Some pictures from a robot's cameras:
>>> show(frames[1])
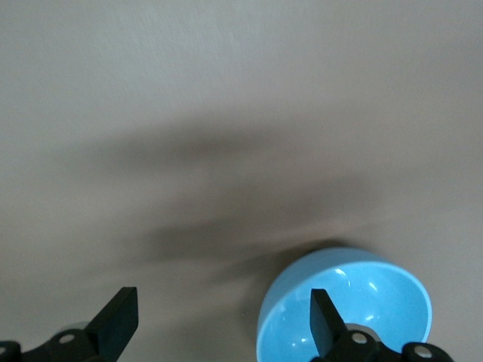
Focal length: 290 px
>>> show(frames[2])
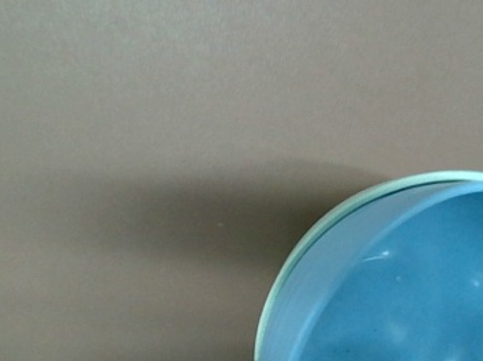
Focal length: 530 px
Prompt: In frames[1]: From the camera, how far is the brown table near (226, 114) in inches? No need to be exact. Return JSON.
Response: {"answer_in": 8}

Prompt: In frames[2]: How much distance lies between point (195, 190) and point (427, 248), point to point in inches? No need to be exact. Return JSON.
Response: {"answer_in": 4}

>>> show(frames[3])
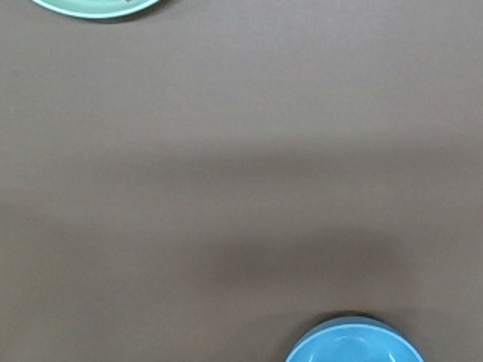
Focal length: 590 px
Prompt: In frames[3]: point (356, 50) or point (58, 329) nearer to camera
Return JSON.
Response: {"answer": "point (356, 50)"}

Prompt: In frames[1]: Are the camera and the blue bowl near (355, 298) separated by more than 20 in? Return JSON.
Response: {"answer": false}

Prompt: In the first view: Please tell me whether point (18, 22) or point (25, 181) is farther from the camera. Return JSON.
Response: {"answer": "point (25, 181)"}

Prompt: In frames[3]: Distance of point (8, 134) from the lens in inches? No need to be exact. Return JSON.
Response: {"answer_in": 21}

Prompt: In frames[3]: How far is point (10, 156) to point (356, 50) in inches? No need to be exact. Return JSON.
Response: {"answer_in": 13}

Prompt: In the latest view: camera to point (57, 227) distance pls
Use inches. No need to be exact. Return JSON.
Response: {"answer_in": 22}

